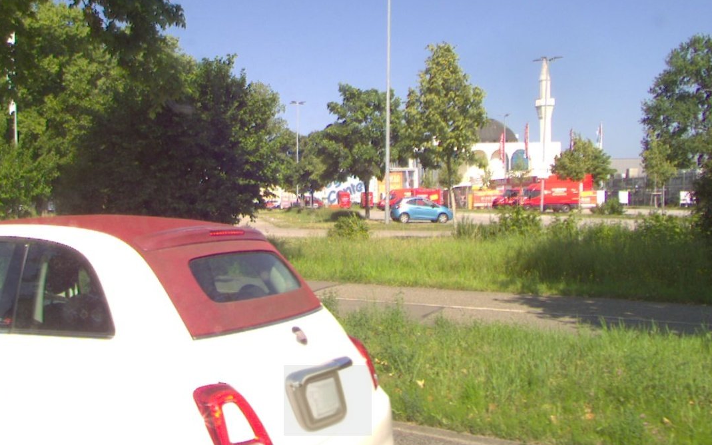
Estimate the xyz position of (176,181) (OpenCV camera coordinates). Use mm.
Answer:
(-4485, -997, 15891)

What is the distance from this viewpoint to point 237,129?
1668cm

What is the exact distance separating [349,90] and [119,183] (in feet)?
76.3

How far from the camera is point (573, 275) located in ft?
41.7

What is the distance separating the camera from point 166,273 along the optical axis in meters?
2.42

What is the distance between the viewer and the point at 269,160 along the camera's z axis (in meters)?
16.6

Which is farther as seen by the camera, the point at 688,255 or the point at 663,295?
the point at 688,255

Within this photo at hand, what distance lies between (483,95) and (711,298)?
12305 millimetres

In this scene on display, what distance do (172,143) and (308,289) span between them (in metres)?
13.5

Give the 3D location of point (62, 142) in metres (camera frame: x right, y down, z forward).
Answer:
(-12.82, -3.40, 26.93)

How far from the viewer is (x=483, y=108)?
22.6 metres

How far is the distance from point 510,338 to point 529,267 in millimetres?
6148

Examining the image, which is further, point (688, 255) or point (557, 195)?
point (557, 195)

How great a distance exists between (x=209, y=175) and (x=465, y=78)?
9306mm

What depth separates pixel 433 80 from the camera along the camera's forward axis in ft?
69.4

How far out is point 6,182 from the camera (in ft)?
67.8

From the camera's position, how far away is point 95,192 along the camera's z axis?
1748 centimetres

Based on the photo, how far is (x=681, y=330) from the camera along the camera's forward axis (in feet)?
28.9

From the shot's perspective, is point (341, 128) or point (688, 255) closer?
point (688, 255)

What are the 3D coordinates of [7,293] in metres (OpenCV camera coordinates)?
(-1.60, 0.32, 2.80)

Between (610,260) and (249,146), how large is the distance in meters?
8.59

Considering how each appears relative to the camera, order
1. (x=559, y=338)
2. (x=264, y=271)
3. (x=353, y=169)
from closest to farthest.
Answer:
1. (x=264, y=271)
2. (x=559, y=338)
3. (x=353, y=169)

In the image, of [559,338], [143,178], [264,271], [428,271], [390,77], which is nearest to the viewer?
[264,271]
